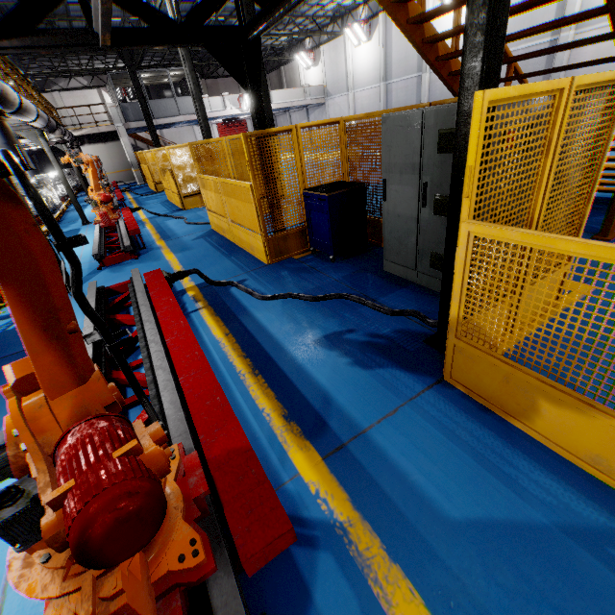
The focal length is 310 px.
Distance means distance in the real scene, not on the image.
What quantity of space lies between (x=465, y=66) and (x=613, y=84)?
1.66 metres

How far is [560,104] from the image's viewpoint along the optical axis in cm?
220

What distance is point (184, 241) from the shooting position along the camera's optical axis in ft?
27.1

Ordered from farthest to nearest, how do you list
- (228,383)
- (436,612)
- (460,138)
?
(228,383)
(460,138)
(436,612)

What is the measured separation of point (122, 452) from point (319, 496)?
1452mm

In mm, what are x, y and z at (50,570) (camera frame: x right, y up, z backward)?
(-1091, -1115, -1305)

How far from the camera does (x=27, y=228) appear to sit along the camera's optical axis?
123 centimetres

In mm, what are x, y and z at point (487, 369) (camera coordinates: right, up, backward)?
(1436, -494, -2451)

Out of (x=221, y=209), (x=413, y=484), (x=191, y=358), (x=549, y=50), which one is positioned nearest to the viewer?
(x=413, y=484)

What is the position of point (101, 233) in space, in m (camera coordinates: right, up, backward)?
(-6.26, 2.23, -9.34)

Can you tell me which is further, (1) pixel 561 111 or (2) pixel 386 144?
(2) pixel 386 144

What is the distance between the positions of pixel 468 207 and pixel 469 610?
7.60 feet

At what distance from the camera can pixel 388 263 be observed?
4898 millimetres

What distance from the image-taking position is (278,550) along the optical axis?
57.6 inches

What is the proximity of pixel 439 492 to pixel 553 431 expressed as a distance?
0.93 metres

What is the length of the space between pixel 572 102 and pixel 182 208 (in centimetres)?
1267

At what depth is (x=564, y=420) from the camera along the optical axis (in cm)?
206

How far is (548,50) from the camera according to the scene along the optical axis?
144 inches

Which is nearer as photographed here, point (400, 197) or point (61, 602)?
point (61, 602)

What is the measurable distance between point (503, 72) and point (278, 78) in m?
27.0

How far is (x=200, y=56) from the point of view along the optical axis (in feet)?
96.4

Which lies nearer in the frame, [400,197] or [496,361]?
[496,361]

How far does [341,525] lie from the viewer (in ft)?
6.49
